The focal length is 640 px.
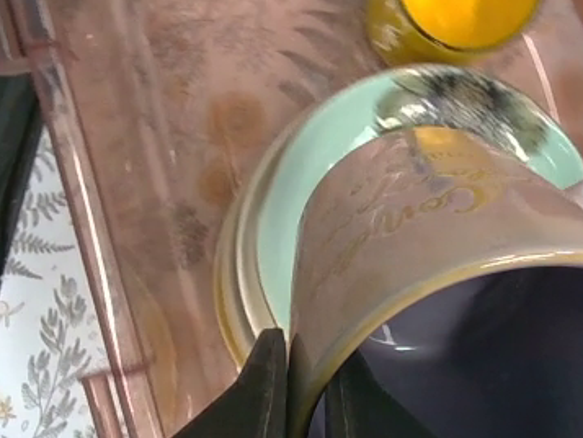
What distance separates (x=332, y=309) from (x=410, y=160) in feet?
0.182

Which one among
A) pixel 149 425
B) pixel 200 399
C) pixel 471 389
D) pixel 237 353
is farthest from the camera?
pixel 200 399

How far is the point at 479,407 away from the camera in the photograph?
16.8 cm

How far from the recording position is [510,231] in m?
0.107

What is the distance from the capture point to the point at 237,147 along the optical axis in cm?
42.4

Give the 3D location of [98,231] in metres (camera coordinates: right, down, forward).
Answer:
(-0.077, 0.005, 0.262)

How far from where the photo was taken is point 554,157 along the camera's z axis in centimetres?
36.5

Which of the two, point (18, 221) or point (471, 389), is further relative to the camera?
point (18, 221)

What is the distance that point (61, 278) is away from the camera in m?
0.410

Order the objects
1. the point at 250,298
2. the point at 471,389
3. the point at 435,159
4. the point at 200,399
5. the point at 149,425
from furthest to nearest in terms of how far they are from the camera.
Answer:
the point at 200,399, the point at 250,298, the point at 149,425, the point at 471,389, the point at 435,159

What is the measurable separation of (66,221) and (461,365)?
0.303 metres

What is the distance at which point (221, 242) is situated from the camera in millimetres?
382

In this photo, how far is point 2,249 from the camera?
40.8cm

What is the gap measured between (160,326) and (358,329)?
12.99 inches

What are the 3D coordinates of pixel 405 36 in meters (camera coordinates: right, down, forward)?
(0.064, -0.102, 0.364)

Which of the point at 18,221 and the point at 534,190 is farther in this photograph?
the point at 18,221

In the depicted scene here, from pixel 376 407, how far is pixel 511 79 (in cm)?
39.8

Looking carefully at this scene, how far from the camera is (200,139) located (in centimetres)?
42.2

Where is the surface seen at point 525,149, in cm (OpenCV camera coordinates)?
(13.5, -4.0, 36.9)

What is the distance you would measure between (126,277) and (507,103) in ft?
0.757

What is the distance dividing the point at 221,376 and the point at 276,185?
0.147m

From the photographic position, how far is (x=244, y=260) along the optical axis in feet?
1.161

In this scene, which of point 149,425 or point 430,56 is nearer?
point 149,425
